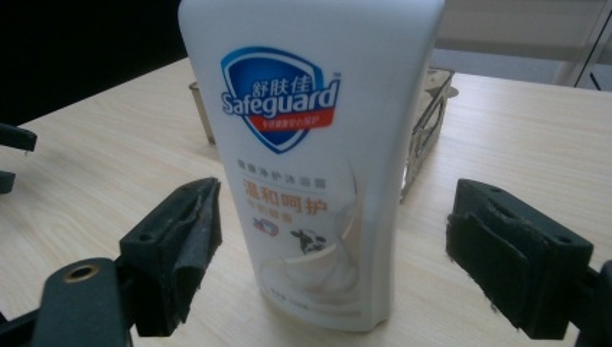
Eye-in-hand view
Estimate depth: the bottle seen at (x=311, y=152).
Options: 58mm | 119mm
119mm
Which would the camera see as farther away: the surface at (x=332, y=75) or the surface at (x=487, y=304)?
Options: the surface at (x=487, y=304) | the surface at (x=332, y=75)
the surface at (x=487, y=304)
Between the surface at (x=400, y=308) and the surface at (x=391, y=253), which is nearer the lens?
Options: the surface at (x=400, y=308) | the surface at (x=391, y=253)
the surface at (x=391, y=253)
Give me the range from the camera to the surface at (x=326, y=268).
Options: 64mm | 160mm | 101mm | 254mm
160mm
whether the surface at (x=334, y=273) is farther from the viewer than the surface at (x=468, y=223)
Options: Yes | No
Yes
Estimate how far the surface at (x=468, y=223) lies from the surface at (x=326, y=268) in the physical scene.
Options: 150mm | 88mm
88mm
